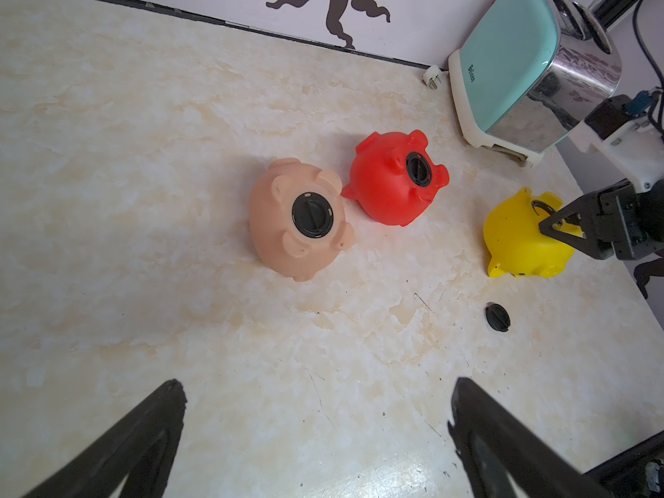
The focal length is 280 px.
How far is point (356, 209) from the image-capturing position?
41.1 centimetres

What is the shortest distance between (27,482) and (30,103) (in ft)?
1.18

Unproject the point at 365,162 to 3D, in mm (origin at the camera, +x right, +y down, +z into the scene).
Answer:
(41, -101, 345)

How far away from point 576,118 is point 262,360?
0.64 m

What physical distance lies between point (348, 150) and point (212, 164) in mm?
212

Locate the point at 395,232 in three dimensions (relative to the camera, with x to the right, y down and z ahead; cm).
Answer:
(9.3, -2.4, 42.2)

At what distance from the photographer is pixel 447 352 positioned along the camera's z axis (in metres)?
0.38

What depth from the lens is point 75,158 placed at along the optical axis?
296mm

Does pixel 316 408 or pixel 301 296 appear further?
pixel 301 296

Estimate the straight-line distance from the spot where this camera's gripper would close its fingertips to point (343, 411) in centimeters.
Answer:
24.0

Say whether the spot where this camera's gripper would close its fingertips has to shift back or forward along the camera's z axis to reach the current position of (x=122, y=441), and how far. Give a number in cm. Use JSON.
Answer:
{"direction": "back", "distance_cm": 3.0}

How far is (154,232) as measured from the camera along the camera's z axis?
299 mm

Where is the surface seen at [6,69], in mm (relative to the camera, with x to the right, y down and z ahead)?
(-389, -200, 302)

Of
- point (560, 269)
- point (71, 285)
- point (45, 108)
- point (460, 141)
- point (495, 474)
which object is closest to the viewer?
point (495, 474)

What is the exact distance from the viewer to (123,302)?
26.7 centimetres

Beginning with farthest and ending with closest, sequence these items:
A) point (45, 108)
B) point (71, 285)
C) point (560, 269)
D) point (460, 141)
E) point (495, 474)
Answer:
point (460, 141) > point (560, 269) > point (45, 108) > point (71, 285) > point (495, 474)

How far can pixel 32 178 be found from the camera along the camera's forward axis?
0.27 m

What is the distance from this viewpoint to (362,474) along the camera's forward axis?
0.29 m

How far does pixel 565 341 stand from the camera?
1.513 ft

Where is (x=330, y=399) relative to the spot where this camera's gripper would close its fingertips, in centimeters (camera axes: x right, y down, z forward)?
(0.4, 10.4, 20.9)

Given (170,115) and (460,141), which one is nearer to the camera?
(170,115)

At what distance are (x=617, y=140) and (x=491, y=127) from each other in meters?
0.26

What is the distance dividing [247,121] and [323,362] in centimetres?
32.7

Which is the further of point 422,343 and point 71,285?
point 422,343

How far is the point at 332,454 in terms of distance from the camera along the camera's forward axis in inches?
11.35

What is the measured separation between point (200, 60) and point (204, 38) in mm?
51

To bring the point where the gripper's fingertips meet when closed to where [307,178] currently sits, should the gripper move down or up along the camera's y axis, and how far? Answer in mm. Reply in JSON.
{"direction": "up", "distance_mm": 113}
